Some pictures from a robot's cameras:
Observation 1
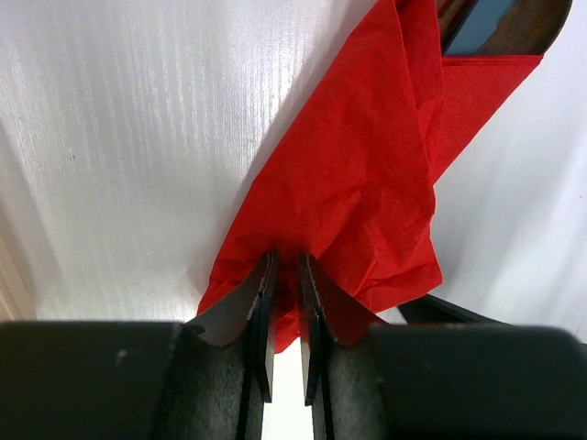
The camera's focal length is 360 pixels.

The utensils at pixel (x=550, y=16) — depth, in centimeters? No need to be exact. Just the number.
15

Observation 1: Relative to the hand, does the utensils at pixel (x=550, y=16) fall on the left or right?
right

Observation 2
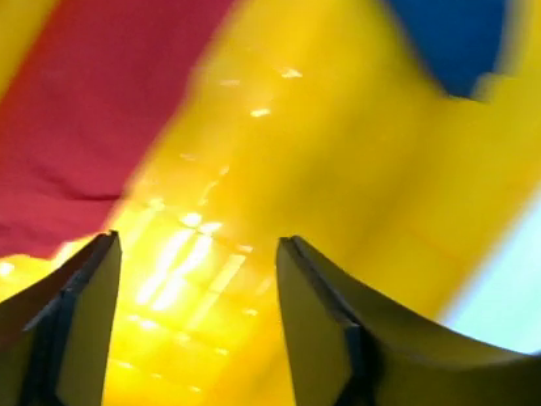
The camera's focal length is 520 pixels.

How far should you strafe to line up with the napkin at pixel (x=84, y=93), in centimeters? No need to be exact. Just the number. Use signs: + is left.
+4

